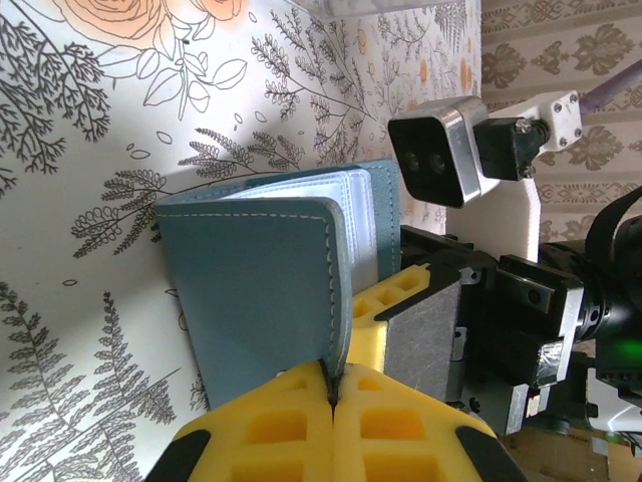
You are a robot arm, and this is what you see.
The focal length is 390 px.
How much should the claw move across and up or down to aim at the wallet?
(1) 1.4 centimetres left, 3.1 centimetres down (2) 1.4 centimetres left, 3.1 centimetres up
(2)
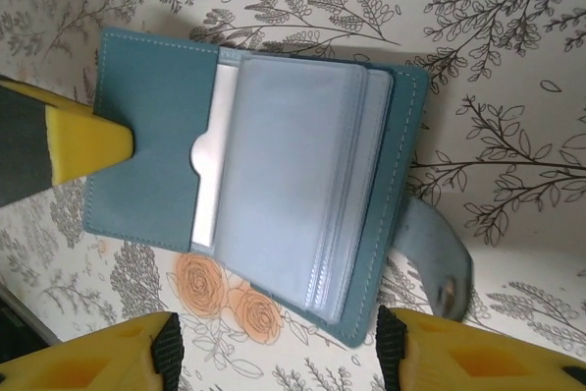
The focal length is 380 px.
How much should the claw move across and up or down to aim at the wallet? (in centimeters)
0.4 centimetres left, 0.9 centimetres up
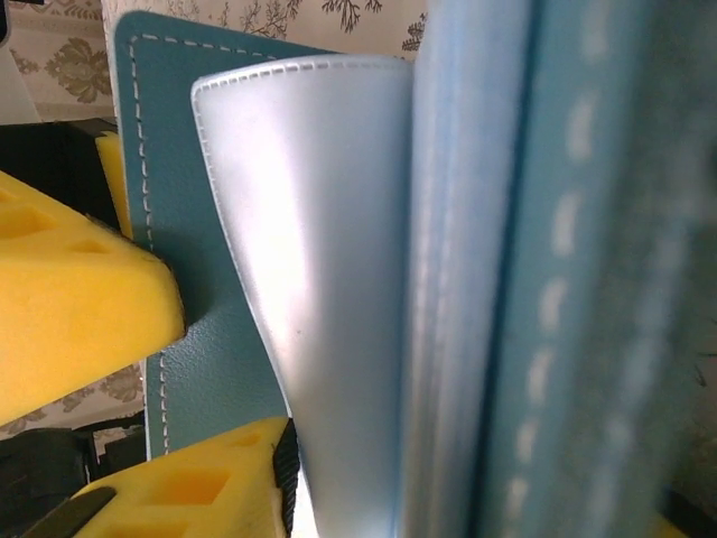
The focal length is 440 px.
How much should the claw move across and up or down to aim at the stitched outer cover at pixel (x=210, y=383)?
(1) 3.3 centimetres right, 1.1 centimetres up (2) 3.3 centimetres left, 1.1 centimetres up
(2)
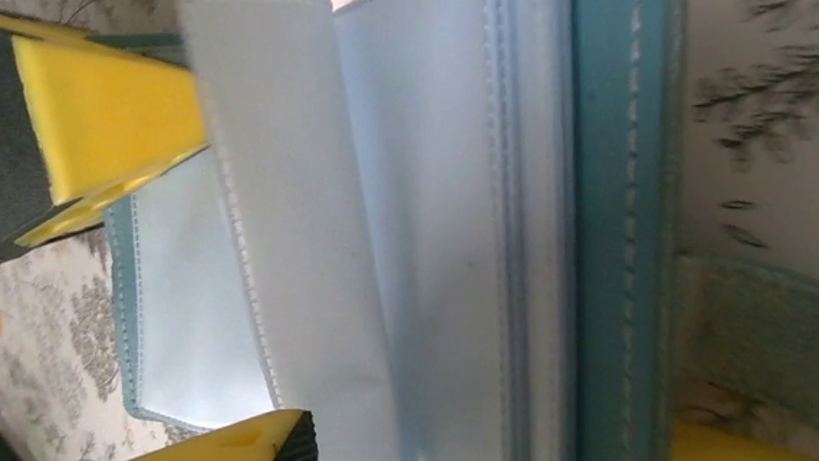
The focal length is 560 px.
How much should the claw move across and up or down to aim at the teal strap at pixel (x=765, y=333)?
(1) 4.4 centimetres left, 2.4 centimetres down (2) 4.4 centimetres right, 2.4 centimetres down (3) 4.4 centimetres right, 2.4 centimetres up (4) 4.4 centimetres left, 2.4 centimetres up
(3)
